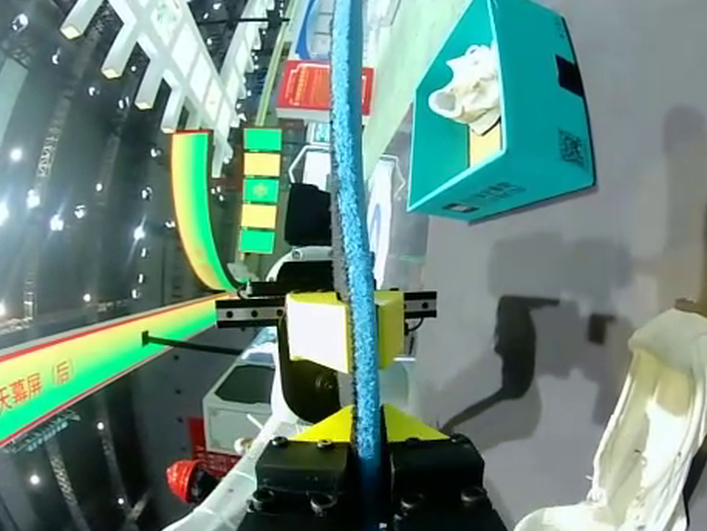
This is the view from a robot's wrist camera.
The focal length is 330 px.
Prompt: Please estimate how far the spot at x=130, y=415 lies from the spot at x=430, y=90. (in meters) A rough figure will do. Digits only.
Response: 8.50

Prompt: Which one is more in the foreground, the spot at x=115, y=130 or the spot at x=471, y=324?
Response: spot at x=471, y=324

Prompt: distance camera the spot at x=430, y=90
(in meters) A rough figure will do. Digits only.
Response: 0.63

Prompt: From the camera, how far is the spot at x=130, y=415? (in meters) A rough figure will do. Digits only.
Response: 5.85

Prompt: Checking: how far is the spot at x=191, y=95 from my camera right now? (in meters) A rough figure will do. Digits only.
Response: 6.62

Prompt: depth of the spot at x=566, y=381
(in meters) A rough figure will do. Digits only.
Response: 0.33

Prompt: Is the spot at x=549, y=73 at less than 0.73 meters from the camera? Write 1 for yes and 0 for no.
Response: 1

